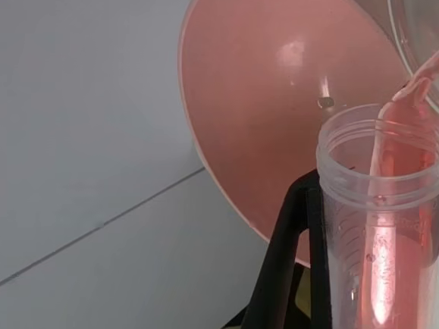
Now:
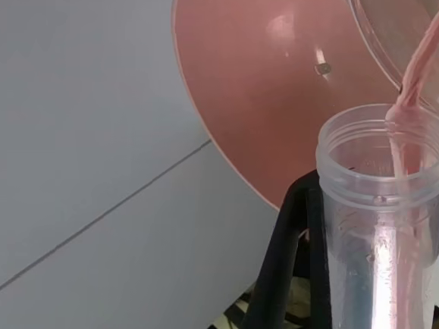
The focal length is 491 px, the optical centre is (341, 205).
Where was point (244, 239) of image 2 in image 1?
[217, 281]
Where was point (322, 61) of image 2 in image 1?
[326, 94]
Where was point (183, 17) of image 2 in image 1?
[192, 34]
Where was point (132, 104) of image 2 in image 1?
[120, 126]
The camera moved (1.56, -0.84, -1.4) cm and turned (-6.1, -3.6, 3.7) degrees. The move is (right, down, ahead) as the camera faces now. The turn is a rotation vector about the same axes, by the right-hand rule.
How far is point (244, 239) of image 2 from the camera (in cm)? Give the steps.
In image 1: (217, 281)
Lens distortion: small
Corrected for the turn = (217, 281) rotated by (6.1, 3.6, -3.7) degrees = (254, 234)
Parallax in x = 254 - 244 = 10 px
Pixels from centre = 254 - 341 = -87 px
Depth = (focal length * move right - pixels from centre * move ahead) / parallax = (491 * 1.56 - (-87) * (-1.4)) / 10 = (765.96 - 121.8) / 10 = 644.16 / 10 = 64.4 cm
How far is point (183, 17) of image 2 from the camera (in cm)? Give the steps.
In image 1: (192, 34)
Lens distortion: small
Corrected for the turn = (192, 34) rotated by (6.1, 3.6, -3.7) degrees = (207, -14)
Parallax in y = -14 - 17 = -31 px
Pixels from centre = -14 - 205 = -219 px
Depth = (focal length * move down - pixels from centre * move ahead) / parallax = (491 * (-0.84) - (-219) * (-1.4)) / (-31) = (-412.44 - 306.6) / (-31) = -719.04 / (-31) = 23.2 cm
